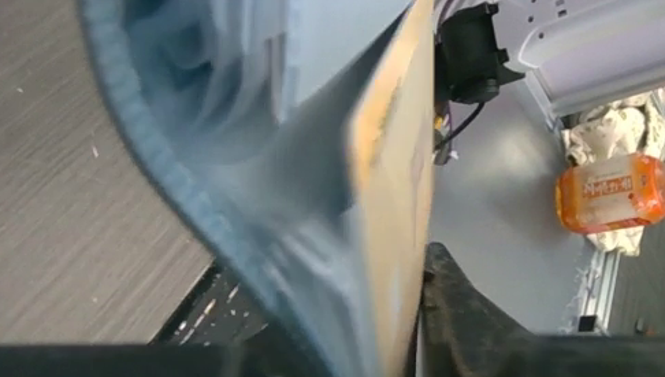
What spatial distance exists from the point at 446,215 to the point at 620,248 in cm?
46.5

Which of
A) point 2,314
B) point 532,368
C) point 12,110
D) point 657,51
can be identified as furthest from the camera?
point 657,51

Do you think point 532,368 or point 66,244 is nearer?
point 532,368

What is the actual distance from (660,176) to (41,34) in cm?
74.7

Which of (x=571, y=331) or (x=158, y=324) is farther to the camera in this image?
(x=571, y=331)

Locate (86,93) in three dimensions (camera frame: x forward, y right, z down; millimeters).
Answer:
(425, -166, -65)

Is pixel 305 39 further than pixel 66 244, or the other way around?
pixel 66 244

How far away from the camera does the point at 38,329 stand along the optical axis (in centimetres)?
37.9

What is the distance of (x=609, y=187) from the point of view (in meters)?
0.810

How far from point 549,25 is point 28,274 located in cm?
44.2

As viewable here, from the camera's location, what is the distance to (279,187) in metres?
0.065

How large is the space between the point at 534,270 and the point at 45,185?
0.614 m

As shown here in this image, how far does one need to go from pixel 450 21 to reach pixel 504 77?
0.079 meters

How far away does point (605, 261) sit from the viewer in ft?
3.133

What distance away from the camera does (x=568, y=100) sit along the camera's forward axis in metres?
0.914

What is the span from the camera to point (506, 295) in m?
0.731

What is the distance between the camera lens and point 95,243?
1.348ft

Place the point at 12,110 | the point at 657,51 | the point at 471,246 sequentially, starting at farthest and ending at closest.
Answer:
the point at 657,51, the point at 471,246, the point at 12,110

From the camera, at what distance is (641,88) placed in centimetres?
84.1

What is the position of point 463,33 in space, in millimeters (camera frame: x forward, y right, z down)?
(559, 128, -150)

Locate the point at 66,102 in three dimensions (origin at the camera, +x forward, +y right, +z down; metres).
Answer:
(0.416, -0.175, -0.058)

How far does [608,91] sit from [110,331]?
77.2cm

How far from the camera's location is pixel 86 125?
1.384 feet
